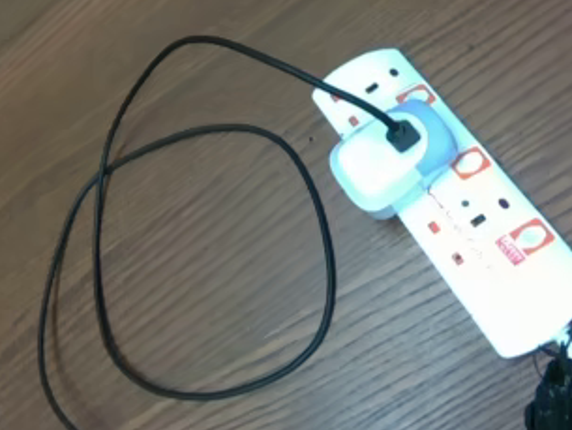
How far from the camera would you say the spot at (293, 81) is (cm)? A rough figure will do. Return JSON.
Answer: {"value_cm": 45}
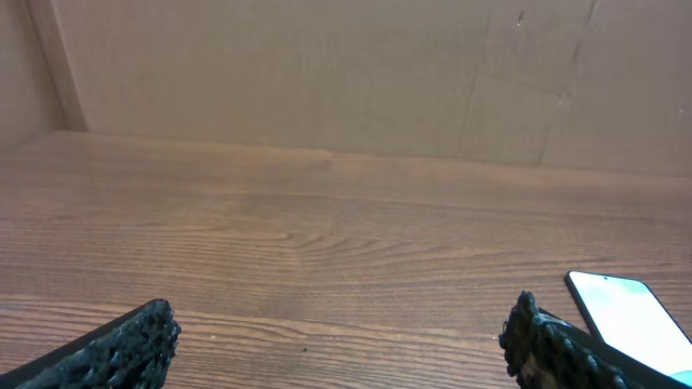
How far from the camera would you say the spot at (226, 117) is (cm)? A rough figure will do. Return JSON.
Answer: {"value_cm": 61}
